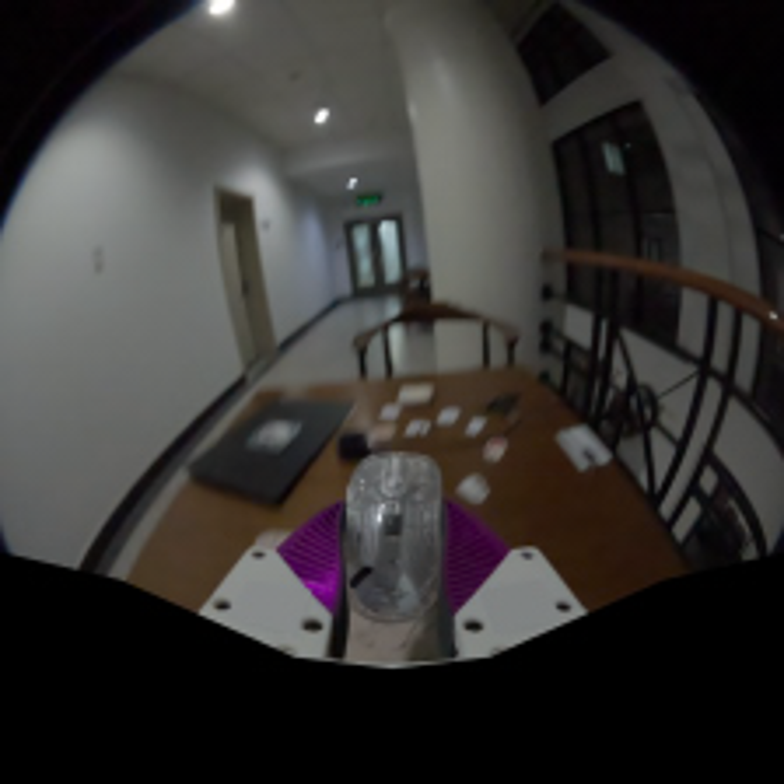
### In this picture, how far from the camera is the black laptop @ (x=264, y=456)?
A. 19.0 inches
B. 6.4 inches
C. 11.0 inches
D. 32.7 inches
A

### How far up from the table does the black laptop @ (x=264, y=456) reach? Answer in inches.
0.7 inches

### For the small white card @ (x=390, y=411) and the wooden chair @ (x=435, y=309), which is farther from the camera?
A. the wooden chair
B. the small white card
A

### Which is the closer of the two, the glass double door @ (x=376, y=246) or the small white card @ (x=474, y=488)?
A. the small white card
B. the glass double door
A

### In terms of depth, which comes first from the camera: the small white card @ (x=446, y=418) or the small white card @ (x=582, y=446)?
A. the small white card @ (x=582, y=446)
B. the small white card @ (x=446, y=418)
A

